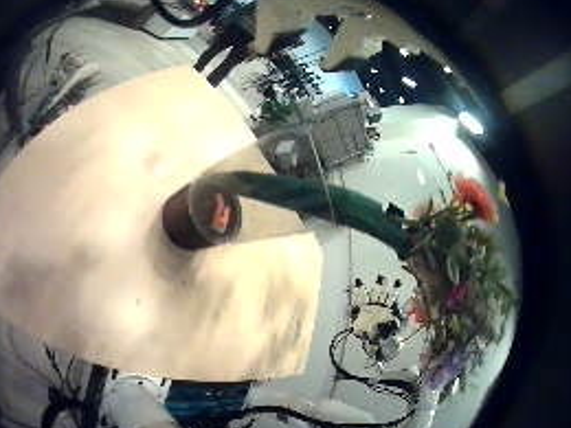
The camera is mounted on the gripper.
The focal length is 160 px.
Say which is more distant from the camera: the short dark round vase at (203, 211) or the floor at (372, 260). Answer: the floor
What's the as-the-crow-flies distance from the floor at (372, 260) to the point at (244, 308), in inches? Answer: 55.2 inches
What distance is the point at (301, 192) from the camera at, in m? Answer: 0.147 meters
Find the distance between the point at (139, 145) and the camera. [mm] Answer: 216 millimeters
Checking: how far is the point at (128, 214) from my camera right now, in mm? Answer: 177 millimeters
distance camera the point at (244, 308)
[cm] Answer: 35.9 centimeters
